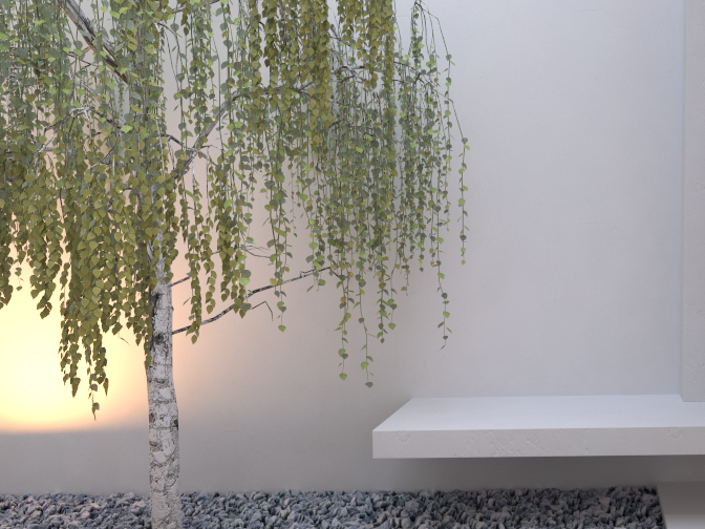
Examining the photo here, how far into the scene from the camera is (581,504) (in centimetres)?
347

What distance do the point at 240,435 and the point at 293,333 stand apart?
1.68 ft

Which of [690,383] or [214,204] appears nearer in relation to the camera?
[214,204]

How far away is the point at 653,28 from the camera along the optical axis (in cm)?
357

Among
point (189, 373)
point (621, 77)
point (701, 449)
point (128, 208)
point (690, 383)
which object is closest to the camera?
point (128, 208)

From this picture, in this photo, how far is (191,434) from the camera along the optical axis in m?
4.14

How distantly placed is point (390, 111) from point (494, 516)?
159 centimetres

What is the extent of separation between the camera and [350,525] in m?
3.43

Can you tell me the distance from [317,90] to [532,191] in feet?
4.11

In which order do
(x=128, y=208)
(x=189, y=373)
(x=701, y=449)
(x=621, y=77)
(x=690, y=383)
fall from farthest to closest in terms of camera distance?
(x=189, y=373)
(x=621, y=77)
(x=690, y=383)
(x=701, y=449)
(x=128, y=208)

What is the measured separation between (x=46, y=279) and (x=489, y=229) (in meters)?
1.86

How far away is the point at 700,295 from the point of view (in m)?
3.35

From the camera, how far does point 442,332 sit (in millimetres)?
3829

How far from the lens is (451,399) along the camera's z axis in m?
3.78

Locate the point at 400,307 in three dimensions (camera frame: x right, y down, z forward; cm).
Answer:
(20, 18, 388)

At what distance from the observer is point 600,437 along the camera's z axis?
299cm

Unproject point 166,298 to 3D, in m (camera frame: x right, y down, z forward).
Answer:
(-0.68, 0.14, 3.57)

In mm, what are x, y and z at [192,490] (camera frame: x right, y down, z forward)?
(-683, 1013, 4144)

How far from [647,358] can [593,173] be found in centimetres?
83

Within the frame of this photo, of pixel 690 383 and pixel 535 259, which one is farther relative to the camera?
pixel 535 259

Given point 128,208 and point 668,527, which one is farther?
point 668,527

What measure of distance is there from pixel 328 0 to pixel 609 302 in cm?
175

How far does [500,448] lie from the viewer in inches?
122
